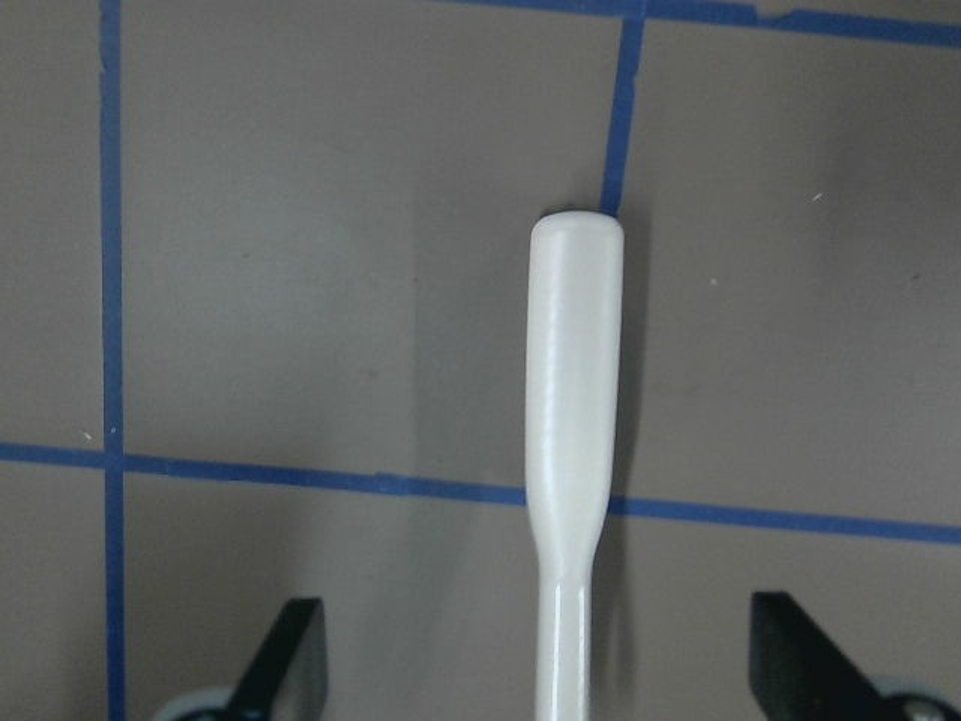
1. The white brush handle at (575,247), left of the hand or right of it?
Right.
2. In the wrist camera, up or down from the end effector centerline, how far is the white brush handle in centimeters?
9.3 centimetres up.
